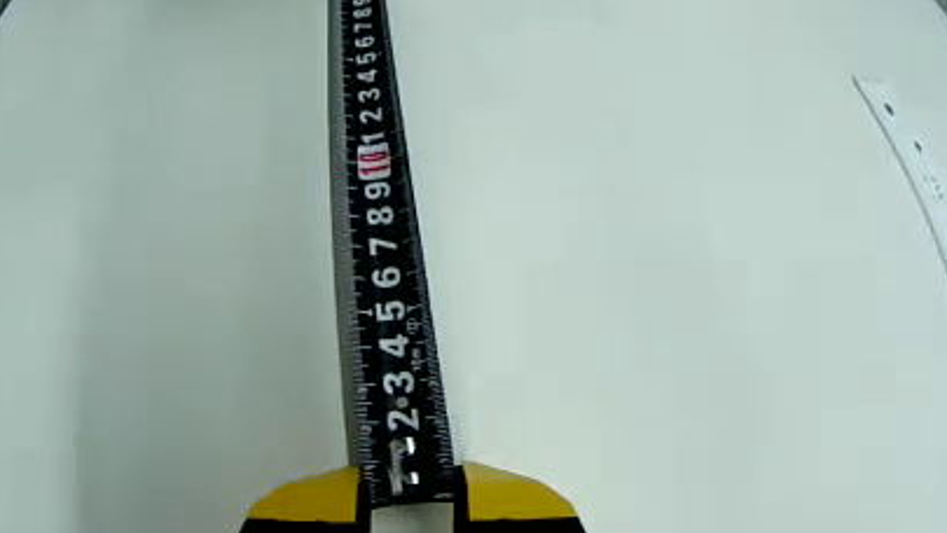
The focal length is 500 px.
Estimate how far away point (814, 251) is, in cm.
16.8
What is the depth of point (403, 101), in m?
0.188
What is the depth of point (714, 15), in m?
0.236
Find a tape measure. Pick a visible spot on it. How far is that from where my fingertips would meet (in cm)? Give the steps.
Where the fingertips would meet: at (436, 465), depth ≈ 12.5 cm
Tape measure: at (405, 457), depth ≈ 11.4 cm
Forward = object depth - fingertip depth = 11.4 - 12.5 = -1.1 cm
Right of the fingertips ≈ -0.8 cm
Down from the fingertips ≈ -0.8 cm
Distance = √(forward² + right² + down²) = √((-1.1)² + (-0.8)² + (-0.8)²) = 1.6 cm
